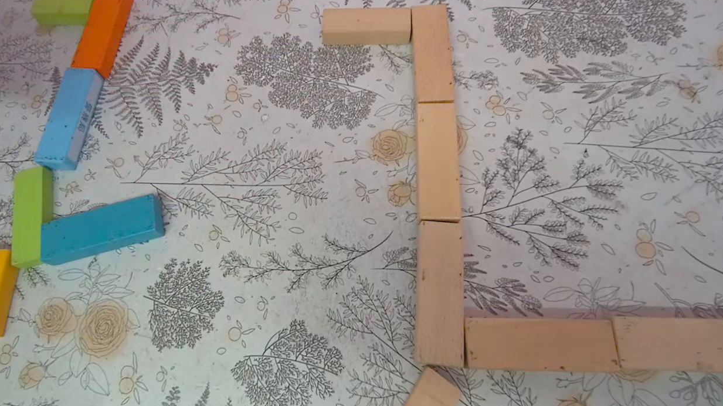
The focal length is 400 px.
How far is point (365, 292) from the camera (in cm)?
28.2
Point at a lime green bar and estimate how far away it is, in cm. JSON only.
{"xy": [32, 180], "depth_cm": 31.9}
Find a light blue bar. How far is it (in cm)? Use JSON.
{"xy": [71, 113], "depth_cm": 33.5}
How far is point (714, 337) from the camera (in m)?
0.241
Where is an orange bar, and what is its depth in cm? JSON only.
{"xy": [102, 33], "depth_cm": 36.0}
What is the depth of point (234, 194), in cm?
31.5
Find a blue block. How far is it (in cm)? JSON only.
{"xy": [122, 224], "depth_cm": 29.9}
